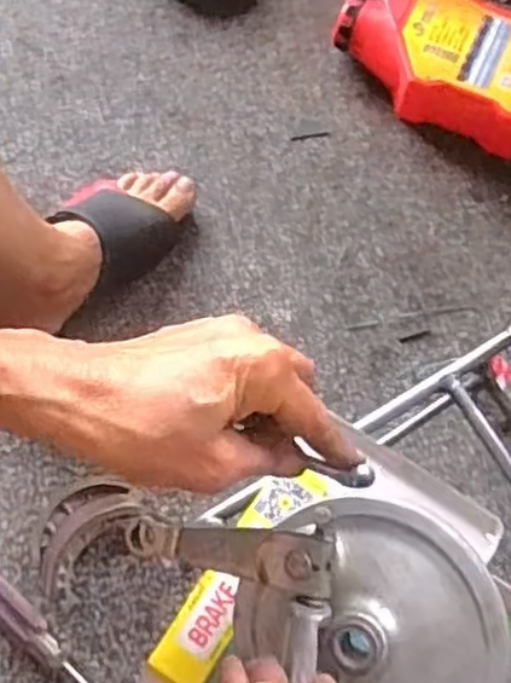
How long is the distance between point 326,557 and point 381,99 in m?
0.53

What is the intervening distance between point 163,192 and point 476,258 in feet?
0.96

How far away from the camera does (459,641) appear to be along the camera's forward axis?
0.38 m

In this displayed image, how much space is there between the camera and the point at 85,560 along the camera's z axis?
644mm

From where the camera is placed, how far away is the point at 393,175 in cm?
74.9

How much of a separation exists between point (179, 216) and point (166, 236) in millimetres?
23

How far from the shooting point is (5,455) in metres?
0.67

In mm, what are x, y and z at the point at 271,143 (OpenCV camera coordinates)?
(15, -190, 761)

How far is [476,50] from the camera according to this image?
0.72 metres

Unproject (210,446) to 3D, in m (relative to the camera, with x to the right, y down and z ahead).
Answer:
(-0.017, 0.040, 0.309)

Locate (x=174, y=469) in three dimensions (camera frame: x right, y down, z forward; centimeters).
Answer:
(-3.1, 4.8, 30.5)

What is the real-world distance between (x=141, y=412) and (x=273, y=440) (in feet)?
0.26

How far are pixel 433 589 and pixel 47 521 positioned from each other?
0.35 metres

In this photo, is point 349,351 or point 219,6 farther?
point 219,6

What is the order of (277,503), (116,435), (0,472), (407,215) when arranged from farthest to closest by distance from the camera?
1. (407,215)
2. (0,472)
3. (277,503)
4. (116,435)

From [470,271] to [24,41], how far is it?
1.630 feet

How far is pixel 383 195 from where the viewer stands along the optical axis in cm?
74.5

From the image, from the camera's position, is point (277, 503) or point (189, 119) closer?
point (277, 503)

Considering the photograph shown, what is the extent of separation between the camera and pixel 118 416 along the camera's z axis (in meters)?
0.30

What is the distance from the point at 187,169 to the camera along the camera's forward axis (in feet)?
2.47

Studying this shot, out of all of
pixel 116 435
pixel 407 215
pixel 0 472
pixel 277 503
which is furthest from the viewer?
pixel 407 215

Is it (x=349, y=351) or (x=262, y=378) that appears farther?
(x=349, y=351)

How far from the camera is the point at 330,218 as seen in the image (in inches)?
29.22
